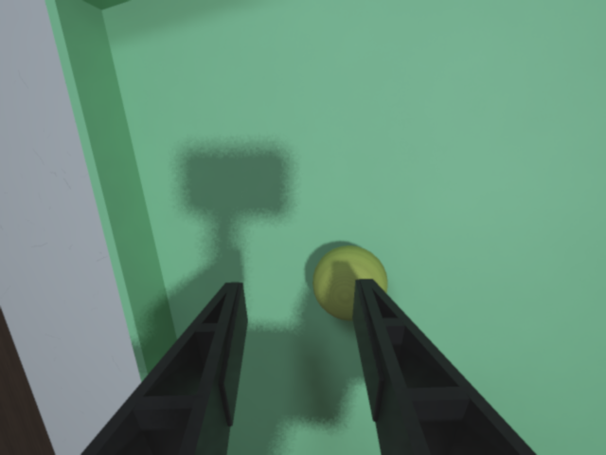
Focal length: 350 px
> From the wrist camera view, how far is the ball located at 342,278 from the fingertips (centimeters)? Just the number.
2.9
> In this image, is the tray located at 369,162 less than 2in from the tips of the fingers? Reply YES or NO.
NO
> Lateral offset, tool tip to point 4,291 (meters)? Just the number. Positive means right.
-0.200
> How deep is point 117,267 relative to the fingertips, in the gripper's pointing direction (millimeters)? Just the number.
50
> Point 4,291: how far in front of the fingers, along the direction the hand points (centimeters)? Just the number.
9.7
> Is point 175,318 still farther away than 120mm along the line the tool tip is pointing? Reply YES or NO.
NO
